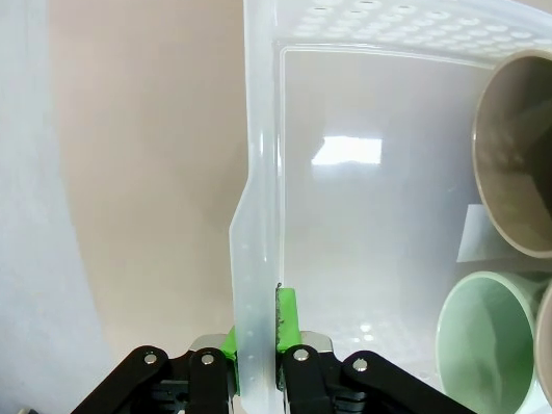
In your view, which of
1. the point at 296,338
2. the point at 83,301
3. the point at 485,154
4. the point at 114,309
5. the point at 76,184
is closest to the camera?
the point at 296,338

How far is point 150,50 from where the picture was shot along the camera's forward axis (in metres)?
0.218

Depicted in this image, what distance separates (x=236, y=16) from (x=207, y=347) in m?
0.182

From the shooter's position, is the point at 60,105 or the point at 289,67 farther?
the point at 60,105

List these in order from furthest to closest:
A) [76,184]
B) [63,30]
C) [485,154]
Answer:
[76,184] > [63,30] > [485,154]

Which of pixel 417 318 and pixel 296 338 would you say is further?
pixel 417 318

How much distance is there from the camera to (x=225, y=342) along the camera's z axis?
122mm

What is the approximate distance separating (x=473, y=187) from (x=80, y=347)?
2.096 m

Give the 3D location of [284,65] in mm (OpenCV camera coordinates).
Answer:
(5, -78, 198)

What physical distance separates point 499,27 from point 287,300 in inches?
5.96

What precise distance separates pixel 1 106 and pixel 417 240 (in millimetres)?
1668

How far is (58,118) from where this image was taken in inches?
9.62

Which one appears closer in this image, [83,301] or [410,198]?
[410,198]

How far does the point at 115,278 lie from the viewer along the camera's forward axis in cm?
30.0

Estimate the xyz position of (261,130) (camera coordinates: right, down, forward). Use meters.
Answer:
(-0.005, -0.025, 0.122)

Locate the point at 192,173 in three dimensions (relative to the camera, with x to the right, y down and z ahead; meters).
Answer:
(-0.056, -0.023, 0.250)

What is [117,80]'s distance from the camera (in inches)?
8.99

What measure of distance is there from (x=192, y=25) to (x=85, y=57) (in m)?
0.082

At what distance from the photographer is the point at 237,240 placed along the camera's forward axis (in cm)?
11.7

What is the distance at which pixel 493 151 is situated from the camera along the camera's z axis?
6.97 inches

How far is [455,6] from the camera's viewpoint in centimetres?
12.4

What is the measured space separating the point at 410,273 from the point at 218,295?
0.147m

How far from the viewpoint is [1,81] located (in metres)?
1.206
